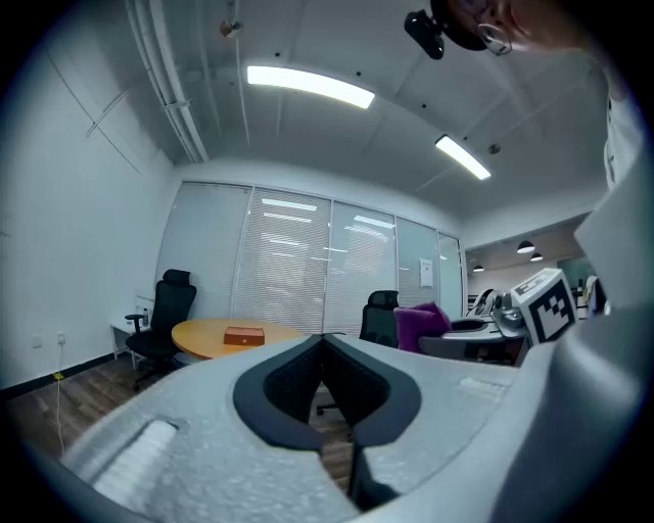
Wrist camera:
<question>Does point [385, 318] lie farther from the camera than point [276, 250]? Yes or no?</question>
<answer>No.</answer>
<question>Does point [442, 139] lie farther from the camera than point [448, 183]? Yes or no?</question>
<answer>No.</answer>
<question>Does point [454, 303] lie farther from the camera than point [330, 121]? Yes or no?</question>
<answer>Yes.</answer>
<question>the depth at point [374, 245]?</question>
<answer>Maybe 2.23 m.</answer>
